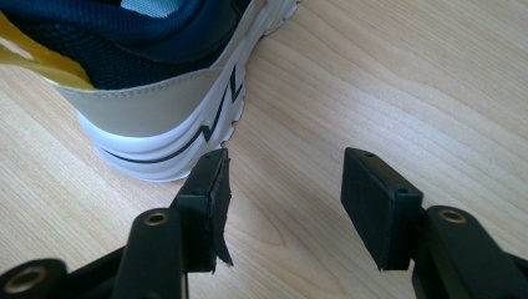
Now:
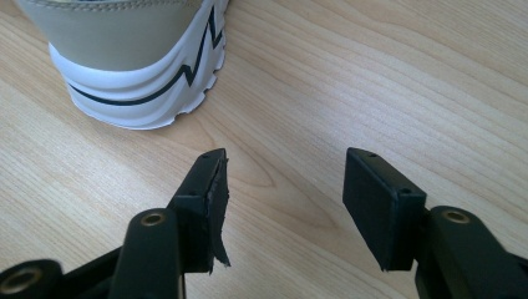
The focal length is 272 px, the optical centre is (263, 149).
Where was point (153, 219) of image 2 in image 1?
on the gripper
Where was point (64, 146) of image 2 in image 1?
[84, 187]
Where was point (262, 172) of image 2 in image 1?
[273, 229]
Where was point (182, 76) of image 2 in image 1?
[200, 135]
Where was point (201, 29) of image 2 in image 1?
[221, 90]
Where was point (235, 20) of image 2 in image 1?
[257, 69]
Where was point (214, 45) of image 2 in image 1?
[234, 99]
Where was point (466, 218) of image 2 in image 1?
on the gripper
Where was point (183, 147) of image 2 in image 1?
hidden
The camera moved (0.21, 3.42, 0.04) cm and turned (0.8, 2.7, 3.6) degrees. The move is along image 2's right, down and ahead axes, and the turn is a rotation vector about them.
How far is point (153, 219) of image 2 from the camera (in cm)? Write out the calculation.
Same point in image 1: it moves with the camera, so can't triangulate
Depth ~ 6.7 cm
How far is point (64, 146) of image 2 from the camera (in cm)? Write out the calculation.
Same point in image 1: (84, 187)
Lens distortion: small
Without the rotation = (84, 187) rotated by (-0.8, -2.7, -3.6) degrees = (68, 204)
Shift in y = 204 - 146 = 58 px
Pixels from centre = 204 - 149 = 55 px
Depth = (focal length * move down - pixels from centre * move ahead) / shift = (272 * 3.42 - 55 * 0.04) / 58 = (930.24 - 2.2) / 58 = 928.04 / 58 = 16.0 cm
